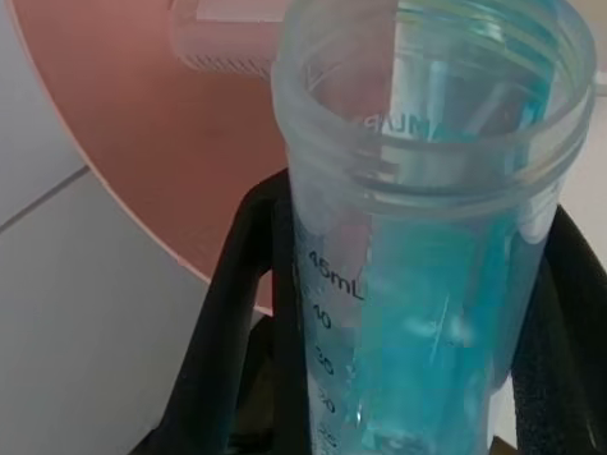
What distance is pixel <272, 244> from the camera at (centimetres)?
11.4 cm
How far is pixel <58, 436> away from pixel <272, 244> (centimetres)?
49.0 cm
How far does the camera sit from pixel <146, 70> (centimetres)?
26.6 cm
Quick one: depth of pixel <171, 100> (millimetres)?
270 mm
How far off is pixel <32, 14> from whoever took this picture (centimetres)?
24.0 cm
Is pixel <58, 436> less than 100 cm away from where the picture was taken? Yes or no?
yes
